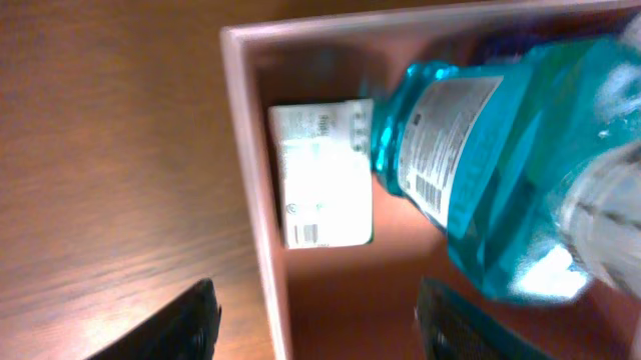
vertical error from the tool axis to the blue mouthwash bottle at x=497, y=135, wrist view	4 cm up
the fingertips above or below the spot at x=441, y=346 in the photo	above
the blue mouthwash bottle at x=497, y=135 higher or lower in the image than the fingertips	higher
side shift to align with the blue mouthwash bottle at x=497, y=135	5 cm right
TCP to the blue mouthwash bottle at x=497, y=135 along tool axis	2 cm
